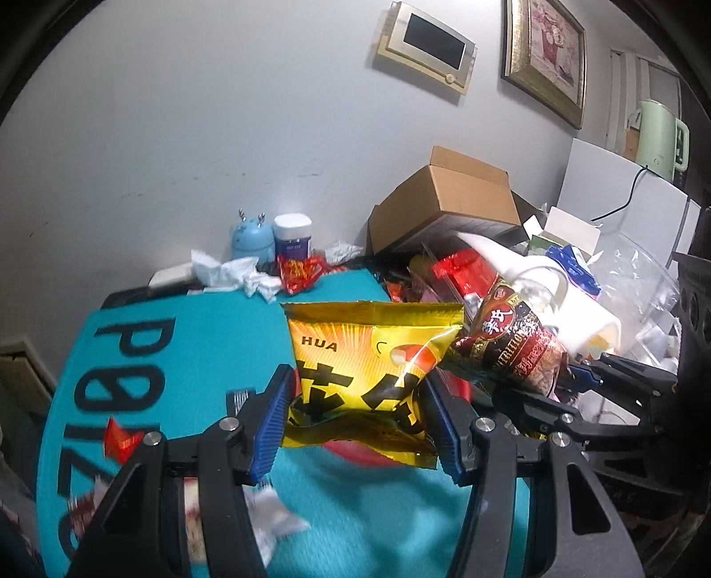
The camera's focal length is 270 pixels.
Q: If you stretched a string from the spot at pixel (x=550, y=139) straight to the spot at pixel (x=560, y=349), how long would it be (centimeters)?
A: 96.4
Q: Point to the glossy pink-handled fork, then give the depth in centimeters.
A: not in frame
Q: What is the Euclidean distance between the spot at pixel (x=210, y=267) and the teal mat near (x=200, y=356) (centimeters)?
A: 17.0
Q: Estimate how far from the lens the blue toy is. (Unit: centimeters)
A: 45.1
Q: Locate the yellow snack packet and estimate the distance from the camera (centimeters).
A: (x=369, y=356), 9.8 centimeters
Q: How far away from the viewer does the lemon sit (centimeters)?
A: not visible
